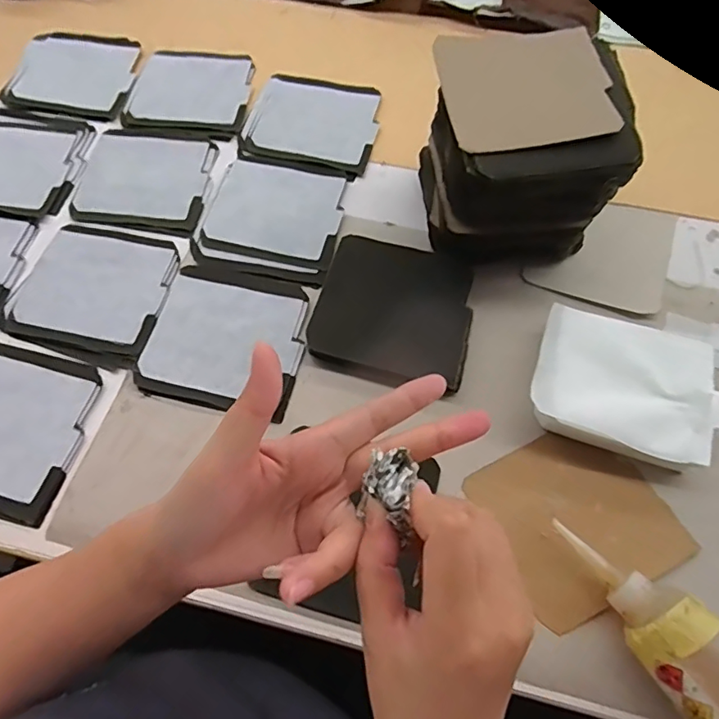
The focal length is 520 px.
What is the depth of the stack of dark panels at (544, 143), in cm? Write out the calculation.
Edges: (555, 30), (555, 260)
Actual size ~ 20.6 cm
Size in pixels = 260 - 30 = 230 px
Distance = focal length * actual size / size in pixels = 520 * 20.6 / 230 = 46.6 cm
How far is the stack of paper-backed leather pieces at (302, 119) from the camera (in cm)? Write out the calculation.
Edges: (251, 110), (376, 134)
Actual size ~ 14.4 cm
Size in pixels = sqrt((376 - 251)**2 + (134 - 110)**2) = 127 px
Distance = focal length * actual size / size in pixels = 520 * 14.4 / 127 = 59.0 cm
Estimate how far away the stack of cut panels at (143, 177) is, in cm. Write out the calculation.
Edges: (81, 174), (205, 192)
Actual size ~ 13.4 cm
Size in pixels = sqrt((205 - 81)**2 + (192 - 174)**2) = 125 px
Distance = focal length * actual size / size in pixels = 520 * 13.4 / 125 = 55.7 cm
